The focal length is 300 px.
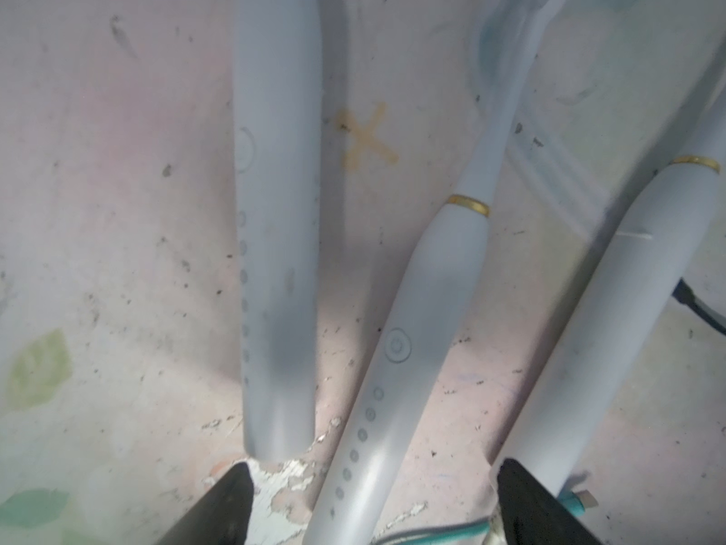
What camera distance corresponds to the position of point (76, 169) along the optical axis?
100 mm

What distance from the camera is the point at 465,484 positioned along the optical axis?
133 millimetres

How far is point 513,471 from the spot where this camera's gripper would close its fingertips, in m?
0.040

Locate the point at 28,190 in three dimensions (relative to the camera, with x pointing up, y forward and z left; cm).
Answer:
(2.3, 10.0, 10.2)

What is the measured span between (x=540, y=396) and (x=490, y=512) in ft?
0.215

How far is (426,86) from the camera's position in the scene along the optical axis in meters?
0.106

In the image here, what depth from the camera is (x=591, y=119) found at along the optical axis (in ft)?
0.370

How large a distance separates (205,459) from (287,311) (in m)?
0.075

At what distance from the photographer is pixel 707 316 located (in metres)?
0.132

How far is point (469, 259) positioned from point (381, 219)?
3.4 cm

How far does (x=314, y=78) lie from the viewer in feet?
0.298

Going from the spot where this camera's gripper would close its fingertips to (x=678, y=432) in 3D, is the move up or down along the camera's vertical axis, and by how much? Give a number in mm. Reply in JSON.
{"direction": "down", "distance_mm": 18}

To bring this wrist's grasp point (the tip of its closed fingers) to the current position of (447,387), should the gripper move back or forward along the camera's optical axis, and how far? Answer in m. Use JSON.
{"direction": "forward", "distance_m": 0.033}

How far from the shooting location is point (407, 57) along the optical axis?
104 mm

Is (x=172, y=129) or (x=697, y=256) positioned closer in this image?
(x=172, y=129)

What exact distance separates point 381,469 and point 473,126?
0.395ft

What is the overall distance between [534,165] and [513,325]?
5.9 centimetres

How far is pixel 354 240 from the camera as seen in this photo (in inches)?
4.38

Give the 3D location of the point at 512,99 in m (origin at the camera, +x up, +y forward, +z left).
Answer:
(0.057, 0.109, -0.053)

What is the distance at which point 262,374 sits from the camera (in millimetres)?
95

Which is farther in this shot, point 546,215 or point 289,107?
point 546,215

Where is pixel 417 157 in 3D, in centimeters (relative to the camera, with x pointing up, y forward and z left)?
(3.7, 10.9, -1.9)

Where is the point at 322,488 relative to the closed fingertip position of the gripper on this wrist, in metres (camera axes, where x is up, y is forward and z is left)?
(-0.030, 0.034, 0.021)

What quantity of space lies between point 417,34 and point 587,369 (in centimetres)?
12.6
